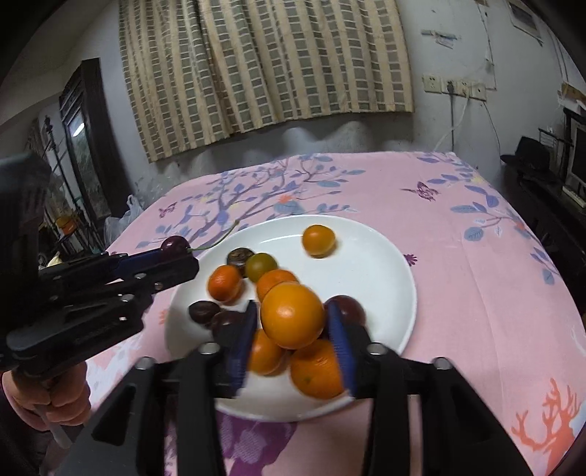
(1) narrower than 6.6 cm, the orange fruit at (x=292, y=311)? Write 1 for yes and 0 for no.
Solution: 1
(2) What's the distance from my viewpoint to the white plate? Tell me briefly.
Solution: The white plate is at a depth of 24.0 cm.
